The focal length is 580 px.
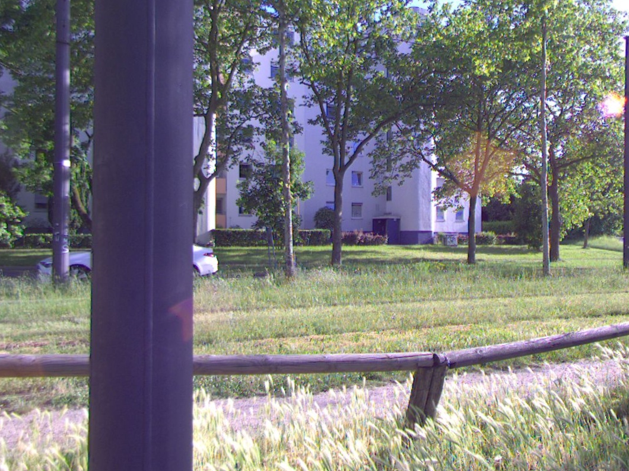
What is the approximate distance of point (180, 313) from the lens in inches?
385

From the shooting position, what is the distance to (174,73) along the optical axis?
198 cm

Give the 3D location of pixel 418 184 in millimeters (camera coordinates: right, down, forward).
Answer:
(9256, -4325, 51093)

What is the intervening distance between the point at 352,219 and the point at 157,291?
41.8 metres

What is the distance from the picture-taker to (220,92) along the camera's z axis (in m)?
23.3

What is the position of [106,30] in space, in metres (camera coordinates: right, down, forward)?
(-0.64, -0.61, 1.87)

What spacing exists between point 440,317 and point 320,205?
4009 centimetres

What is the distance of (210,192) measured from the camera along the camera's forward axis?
138 feet

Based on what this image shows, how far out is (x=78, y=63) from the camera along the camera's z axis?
1.89 m

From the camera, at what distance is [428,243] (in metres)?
42.9

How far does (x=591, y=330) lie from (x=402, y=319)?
2.74 metres

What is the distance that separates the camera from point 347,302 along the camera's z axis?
36.0ft

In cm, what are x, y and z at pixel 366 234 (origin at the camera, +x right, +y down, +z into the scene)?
(431, -6, 4728)

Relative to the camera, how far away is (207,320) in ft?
27.4

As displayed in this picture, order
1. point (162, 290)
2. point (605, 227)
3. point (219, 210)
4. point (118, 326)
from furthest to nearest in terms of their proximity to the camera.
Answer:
point (605, 227), point (219, 210), point (162, 290), point (118, 326)

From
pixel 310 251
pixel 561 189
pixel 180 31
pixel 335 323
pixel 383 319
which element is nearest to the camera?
pixel 180 31

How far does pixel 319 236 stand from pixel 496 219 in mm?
29789

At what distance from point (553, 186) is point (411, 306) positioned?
2877 centimetres

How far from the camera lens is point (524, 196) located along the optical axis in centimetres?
4708

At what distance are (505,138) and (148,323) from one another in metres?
31.0

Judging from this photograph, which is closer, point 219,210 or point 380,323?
point 380,323

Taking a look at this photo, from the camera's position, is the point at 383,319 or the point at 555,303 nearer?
the point at 383,319
